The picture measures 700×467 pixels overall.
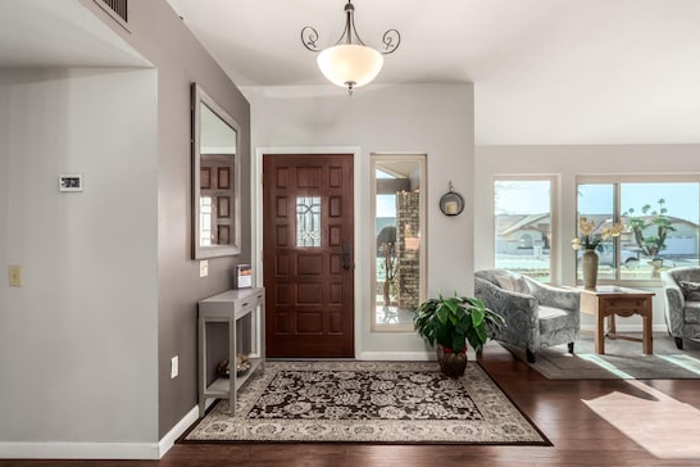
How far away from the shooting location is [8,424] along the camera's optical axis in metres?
2.15

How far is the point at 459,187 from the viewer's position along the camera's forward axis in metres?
3.83

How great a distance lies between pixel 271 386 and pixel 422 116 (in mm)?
2897

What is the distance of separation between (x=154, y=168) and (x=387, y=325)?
2623 millimetres

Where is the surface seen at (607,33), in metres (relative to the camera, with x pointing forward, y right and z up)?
(2.80, 1.88, 1.45)

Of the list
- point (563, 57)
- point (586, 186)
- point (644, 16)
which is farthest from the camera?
point (586, 186)

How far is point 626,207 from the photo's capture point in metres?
5.26

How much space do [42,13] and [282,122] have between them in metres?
2.33

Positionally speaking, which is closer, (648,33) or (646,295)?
(648,33)

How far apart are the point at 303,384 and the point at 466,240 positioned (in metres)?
2.06

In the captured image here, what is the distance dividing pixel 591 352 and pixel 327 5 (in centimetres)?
427

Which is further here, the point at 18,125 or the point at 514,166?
the point at 514,166

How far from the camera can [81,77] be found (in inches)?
86.3

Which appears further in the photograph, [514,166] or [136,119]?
[514,166]

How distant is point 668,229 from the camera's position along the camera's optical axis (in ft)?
17.2

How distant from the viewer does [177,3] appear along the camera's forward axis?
2550mm

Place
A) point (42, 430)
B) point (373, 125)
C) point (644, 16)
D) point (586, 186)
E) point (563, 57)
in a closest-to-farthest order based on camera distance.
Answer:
point (42, 430)
point (644, 16)
point (563, 57)
point (373, 125)
point (586, 186)

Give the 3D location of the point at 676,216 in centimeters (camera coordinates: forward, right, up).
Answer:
(525, 452, 24)

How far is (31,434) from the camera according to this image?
2.15 metres

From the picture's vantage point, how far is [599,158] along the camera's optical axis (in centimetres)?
526

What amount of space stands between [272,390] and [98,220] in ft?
5.90

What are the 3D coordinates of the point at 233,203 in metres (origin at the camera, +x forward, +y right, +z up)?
(3.36, -1.01, 0.26)

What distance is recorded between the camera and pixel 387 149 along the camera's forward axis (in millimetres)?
3883
